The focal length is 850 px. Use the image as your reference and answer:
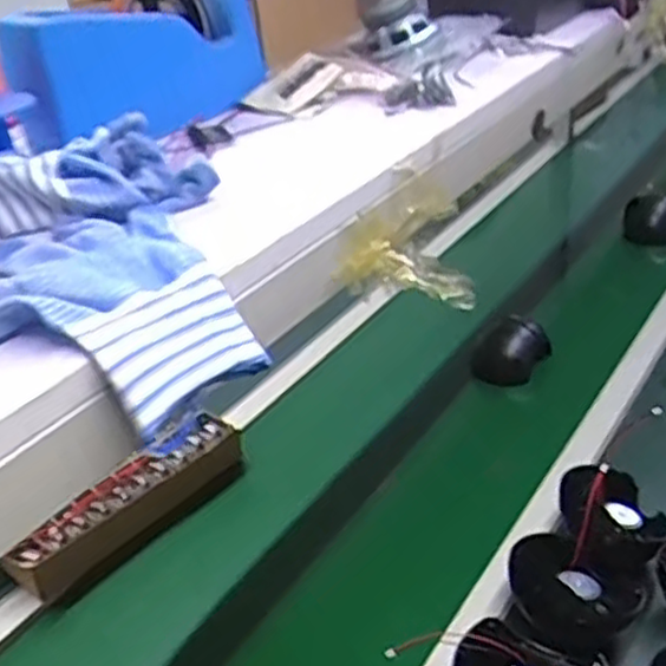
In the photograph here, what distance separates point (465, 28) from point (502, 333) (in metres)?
0.500

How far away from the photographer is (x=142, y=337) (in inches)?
15.18

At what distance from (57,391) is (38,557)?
24.94 inches

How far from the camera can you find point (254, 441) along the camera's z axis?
111.8 cm

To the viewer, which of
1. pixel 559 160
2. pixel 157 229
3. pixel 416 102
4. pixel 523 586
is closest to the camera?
pixel 157 229

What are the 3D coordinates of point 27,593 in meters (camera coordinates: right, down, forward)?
(-0.332, 0.284, 0.922)

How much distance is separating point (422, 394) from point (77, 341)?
2.764 ft

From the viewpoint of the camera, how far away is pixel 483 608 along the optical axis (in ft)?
2.675

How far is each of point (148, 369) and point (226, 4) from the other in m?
0.411

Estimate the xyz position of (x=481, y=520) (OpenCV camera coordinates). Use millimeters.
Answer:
(204, 258, 1141)

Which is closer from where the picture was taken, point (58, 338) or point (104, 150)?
point (58, 338)

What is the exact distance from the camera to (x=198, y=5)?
0.683 meters

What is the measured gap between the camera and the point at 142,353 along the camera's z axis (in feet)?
1.254

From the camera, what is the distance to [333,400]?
45.41 inches

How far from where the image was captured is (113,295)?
0.396 meters

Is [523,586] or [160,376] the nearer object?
[160,376]

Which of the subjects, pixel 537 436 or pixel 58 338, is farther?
pixel 537 436

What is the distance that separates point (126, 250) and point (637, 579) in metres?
0.613

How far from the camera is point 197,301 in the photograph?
410 millimetres

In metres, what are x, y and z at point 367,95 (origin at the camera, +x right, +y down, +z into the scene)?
(0.028, -0.185, 0.671)

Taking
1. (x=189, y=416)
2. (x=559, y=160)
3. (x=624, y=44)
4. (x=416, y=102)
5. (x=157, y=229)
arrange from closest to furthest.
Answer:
(x=157, y=229), (x=416, y=102), (x=624, y=44), (x=189, y=416), (x=559, y=160)

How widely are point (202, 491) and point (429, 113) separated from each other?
63.2 cm

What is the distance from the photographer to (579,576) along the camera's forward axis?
2.637 ft
